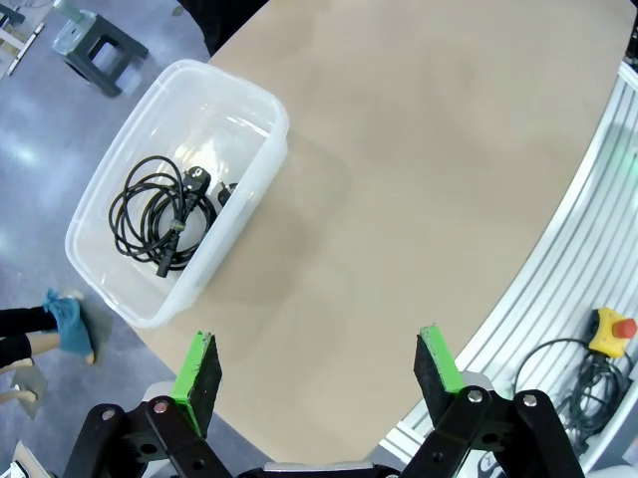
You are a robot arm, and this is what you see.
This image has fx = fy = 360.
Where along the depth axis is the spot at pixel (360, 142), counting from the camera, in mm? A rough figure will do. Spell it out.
Five hundred five millimetres
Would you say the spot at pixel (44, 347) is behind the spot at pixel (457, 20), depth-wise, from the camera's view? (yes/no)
Yes
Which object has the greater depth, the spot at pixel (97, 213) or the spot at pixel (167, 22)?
The spot at pixel (167, 22)
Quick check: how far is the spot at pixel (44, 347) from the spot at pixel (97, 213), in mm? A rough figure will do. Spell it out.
One thousand two hundred eighty-four millimetres
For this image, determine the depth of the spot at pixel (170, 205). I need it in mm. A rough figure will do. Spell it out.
Five hundred sixteen millimetres
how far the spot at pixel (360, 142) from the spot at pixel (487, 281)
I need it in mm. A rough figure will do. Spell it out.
Two hundred sixty-six millimetres
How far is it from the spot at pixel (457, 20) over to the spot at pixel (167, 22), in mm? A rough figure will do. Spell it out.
One thousand eight hundred eighteen millimetres
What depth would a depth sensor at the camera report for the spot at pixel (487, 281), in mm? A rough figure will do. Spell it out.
Four hundred sixty-one millimetres
